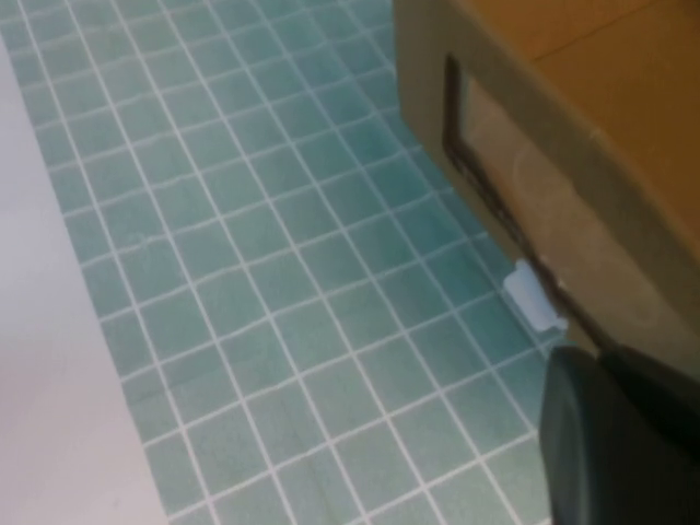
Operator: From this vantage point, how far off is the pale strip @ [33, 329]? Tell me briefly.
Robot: Roughly 44.1 cm from the viewpoint.
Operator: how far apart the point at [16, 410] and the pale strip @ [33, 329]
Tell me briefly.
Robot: Roughly 5.6 cm.
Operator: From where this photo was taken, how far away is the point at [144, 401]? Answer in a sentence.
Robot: The point at [144, 401] sits about 41.7 cm away.
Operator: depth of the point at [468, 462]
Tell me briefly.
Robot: Maybe 40.6 cm.
